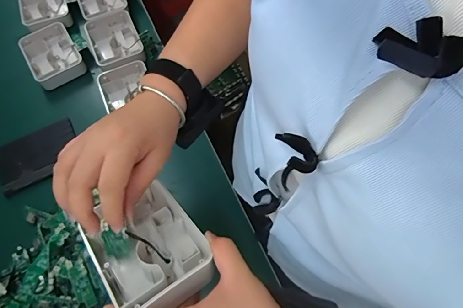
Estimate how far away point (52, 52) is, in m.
0.714
